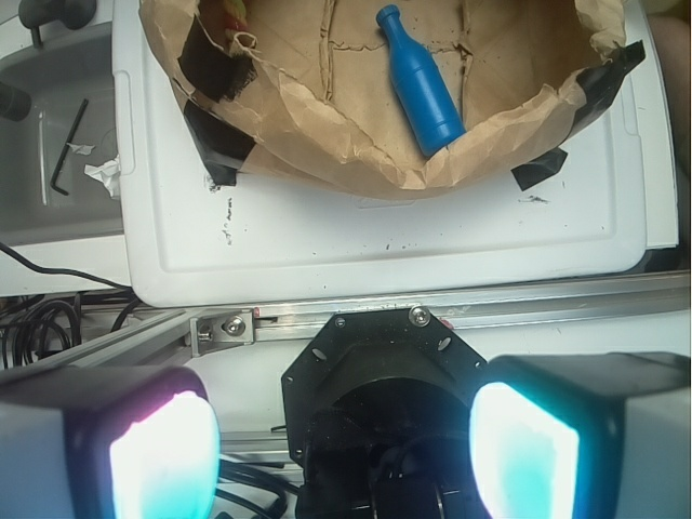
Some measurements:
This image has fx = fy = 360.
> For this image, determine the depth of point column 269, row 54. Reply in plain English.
Point column 269, row 54 sits 10.7 inches from the camera.
